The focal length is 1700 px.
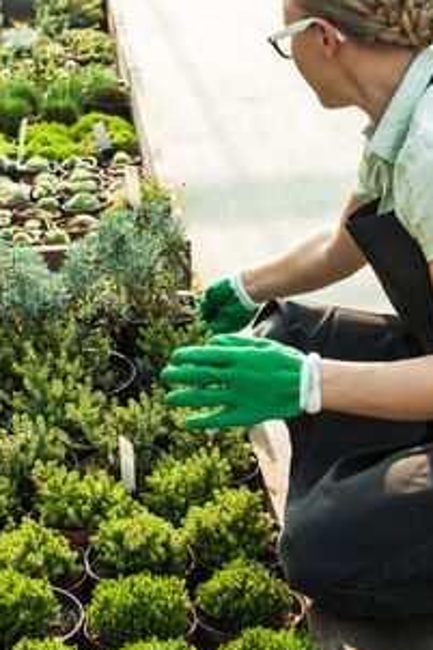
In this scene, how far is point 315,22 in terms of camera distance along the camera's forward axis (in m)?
2.87

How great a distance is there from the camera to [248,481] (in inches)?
136

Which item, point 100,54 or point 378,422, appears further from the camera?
point 100,54

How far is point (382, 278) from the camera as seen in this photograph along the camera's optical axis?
310 centimetres

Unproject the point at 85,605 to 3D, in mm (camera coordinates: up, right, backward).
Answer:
(-514, -241, -3110)

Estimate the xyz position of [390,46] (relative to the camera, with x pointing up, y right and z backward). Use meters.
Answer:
(0.48, 0.30, -2.91)

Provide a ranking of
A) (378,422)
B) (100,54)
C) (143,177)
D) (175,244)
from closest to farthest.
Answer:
1. (378,422)
2. (175,244)
3. (143,177)
4. (100,54)

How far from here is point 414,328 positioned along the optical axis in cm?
306

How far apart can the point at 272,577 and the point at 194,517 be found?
0.75 feet

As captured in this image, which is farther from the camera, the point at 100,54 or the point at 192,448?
the point at 100,54

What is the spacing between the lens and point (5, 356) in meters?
3.77

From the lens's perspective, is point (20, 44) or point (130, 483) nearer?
point (130, 483)

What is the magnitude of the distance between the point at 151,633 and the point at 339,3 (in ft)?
3.66

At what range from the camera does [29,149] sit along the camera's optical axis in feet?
17.6

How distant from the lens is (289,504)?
307 cm

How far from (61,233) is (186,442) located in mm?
1280

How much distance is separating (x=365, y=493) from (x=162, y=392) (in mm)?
802

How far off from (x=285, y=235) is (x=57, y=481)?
221cm

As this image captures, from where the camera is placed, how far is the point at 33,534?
10.1 feet

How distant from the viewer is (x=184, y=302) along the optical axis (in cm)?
410

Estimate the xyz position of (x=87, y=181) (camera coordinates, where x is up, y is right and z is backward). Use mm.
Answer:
(430, -388, -5080)

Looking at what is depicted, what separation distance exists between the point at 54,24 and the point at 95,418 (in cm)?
352

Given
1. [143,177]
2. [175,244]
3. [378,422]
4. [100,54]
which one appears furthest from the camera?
[100,54]
